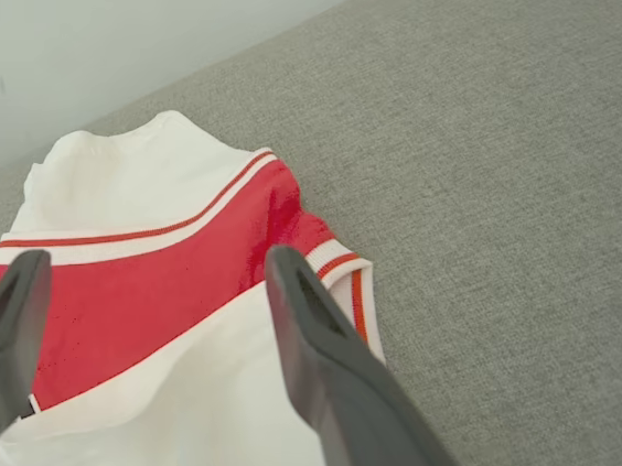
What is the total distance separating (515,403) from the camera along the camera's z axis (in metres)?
0.18

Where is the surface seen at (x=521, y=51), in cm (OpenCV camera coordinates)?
(9.9, -8.9, 29.5)

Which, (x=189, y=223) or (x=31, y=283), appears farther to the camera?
(x=189, y=223)

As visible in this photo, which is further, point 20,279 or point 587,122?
point 587,122

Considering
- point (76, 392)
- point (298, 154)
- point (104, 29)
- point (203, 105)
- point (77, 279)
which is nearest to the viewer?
point (76, 392)

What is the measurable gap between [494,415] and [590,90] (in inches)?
6.18

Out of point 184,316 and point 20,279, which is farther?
point 184,316

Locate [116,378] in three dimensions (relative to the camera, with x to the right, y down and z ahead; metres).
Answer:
(-0.076, 0.058, 0.200)

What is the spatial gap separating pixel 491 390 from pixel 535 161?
102mm

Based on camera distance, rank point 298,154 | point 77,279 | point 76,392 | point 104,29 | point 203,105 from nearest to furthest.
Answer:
1. point 76,392
2. point 77,279
3. point 298,154
4. point 203,105
5. point 104,29

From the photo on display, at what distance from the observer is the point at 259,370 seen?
193 millimetres

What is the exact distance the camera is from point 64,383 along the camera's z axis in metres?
0.20

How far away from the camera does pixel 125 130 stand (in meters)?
0.34

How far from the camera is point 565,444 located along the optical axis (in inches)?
6.81

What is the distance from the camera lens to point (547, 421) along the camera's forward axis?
0.18 m

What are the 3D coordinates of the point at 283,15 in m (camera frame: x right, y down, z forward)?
(-0.027, -0.205, 0.522)

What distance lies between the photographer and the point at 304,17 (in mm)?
528

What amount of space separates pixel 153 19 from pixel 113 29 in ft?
0.13

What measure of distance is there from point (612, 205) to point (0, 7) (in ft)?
1.53

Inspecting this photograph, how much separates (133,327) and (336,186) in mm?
111

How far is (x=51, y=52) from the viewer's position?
1.531 ft

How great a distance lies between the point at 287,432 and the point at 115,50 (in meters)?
0.43

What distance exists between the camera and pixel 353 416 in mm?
76
